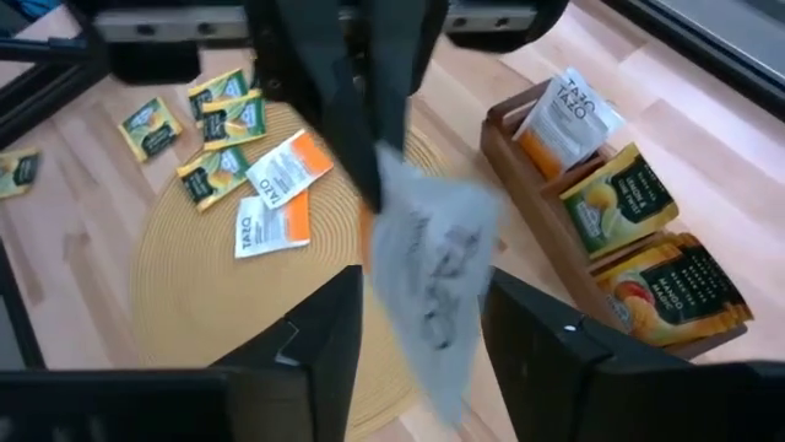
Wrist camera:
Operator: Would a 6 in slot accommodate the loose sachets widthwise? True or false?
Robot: True.
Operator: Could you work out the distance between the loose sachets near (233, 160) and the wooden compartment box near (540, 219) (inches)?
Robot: 13.0 in.
